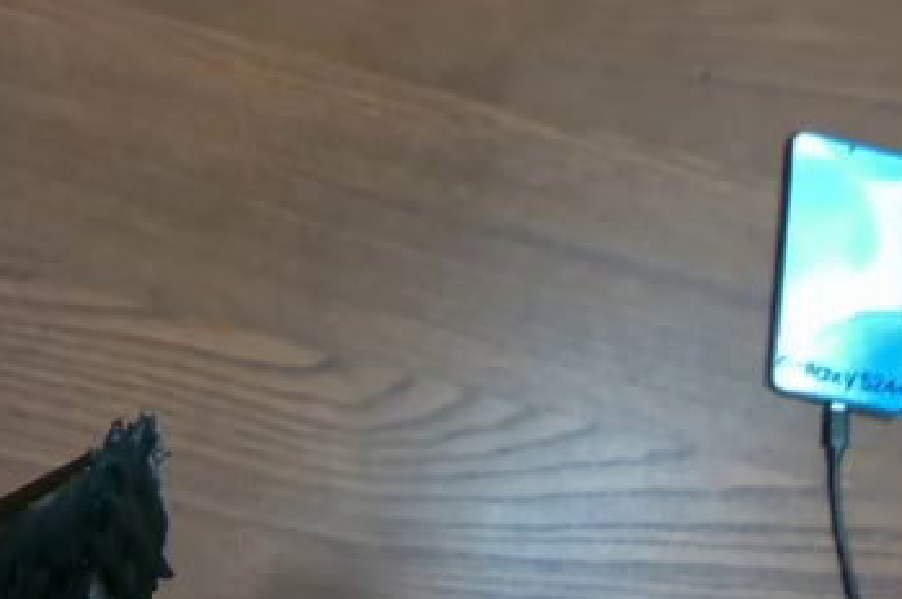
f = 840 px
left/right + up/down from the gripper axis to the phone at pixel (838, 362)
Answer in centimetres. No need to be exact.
To line the gripper up with the phone at pixel (838, 362) in its own frame, it should move 14 centimetres to the right and 20 centimetres down.
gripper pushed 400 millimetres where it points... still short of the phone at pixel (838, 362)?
no
